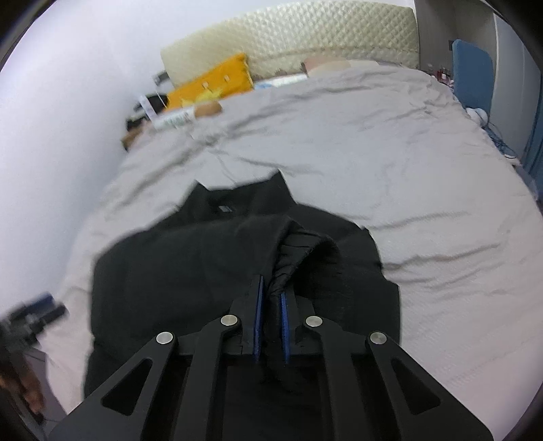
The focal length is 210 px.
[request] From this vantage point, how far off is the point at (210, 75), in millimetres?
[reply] ~1077 millimetres.
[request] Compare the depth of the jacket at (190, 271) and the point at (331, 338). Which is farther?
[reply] The jacket at (190, 271).
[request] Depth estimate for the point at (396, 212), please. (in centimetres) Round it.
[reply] ~36 centimetres.
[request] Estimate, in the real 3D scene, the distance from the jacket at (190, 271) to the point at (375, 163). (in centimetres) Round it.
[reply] ~49 centimetres.
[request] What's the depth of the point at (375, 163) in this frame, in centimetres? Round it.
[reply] ~46 centimetres.
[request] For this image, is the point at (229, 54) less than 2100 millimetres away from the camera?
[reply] Yes.
